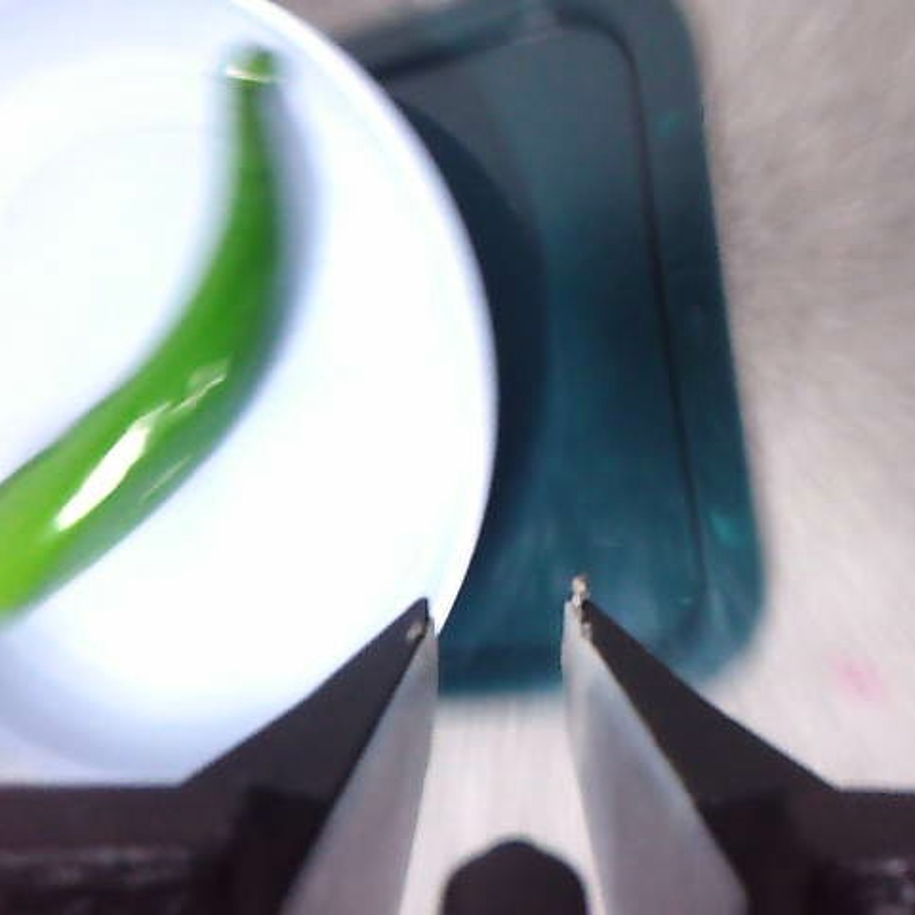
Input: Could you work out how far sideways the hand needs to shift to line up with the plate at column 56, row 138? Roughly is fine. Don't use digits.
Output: one hundred thirteen millimetres to the left
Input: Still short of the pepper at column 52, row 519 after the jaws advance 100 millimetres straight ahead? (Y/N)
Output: N
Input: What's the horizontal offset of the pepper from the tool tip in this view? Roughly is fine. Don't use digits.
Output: one hundred eight millimetres to the left
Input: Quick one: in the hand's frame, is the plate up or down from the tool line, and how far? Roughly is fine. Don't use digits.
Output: sixty-eight millimetres up
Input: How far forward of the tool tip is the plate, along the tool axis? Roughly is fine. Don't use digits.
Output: one hundred twenty-nine millimetres
